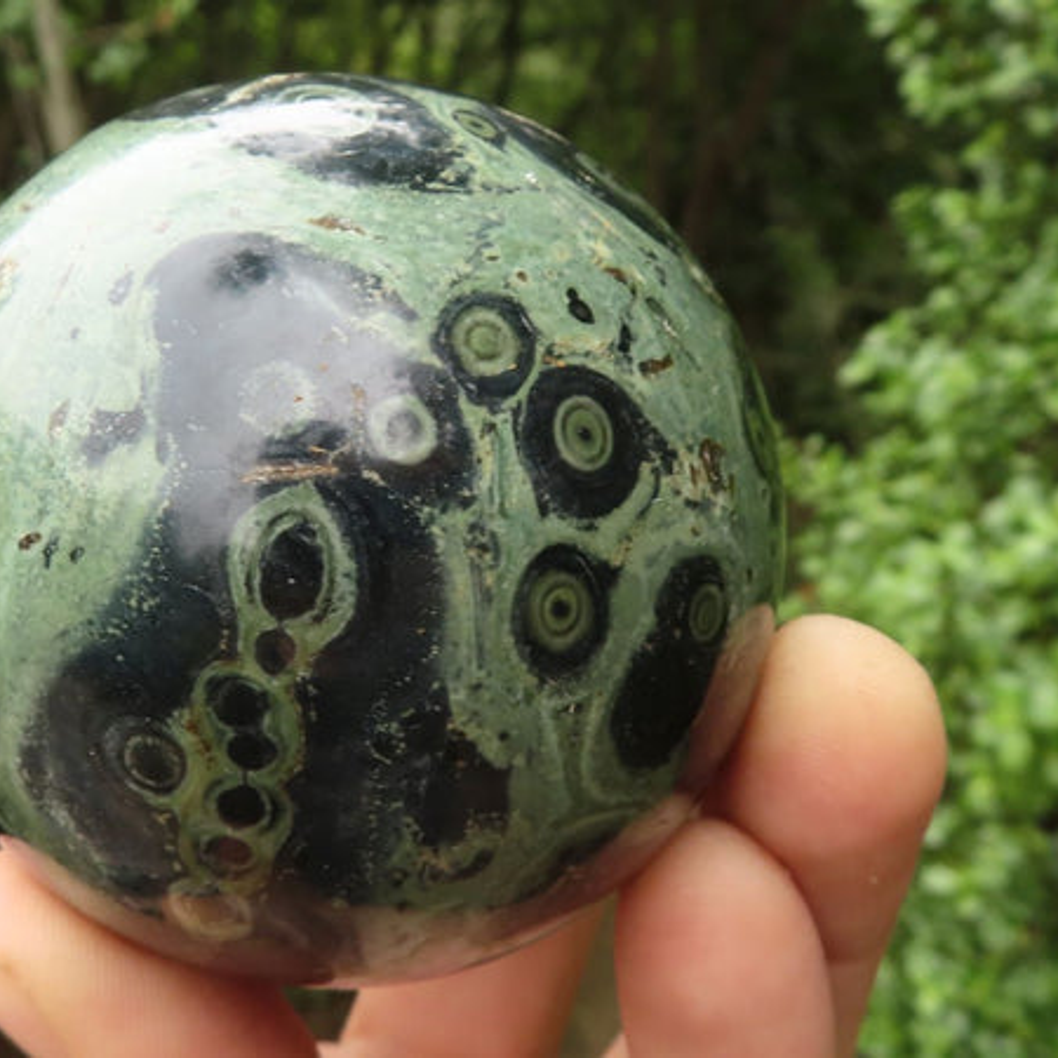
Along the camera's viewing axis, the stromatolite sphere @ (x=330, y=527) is 13.7 cm out.
